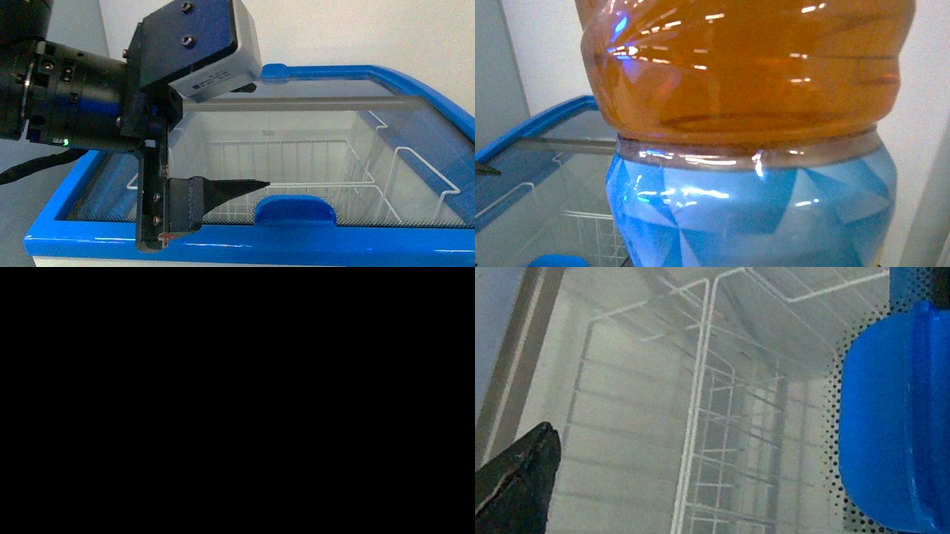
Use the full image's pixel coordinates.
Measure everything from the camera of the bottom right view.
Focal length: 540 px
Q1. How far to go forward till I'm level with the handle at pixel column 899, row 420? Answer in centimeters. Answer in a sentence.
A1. The approach-axis offset between the TCP and the handle at pixel column 899, row 420 is 6.0 cm.

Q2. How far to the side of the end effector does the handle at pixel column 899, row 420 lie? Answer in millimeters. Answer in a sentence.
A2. Laterally, the handle at pixel column 899, row 420 lies away from the gripper tips by 49 mm to the right.

